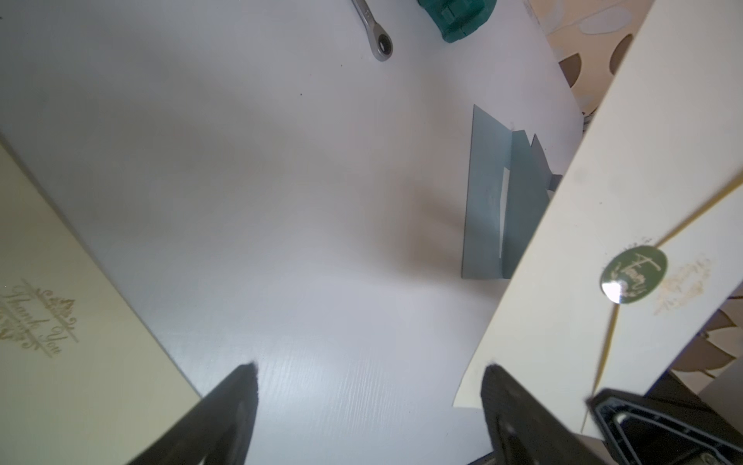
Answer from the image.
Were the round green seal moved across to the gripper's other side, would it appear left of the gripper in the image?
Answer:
Yes
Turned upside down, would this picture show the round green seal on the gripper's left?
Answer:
Yes
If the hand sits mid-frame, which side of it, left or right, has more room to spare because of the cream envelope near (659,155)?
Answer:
Left
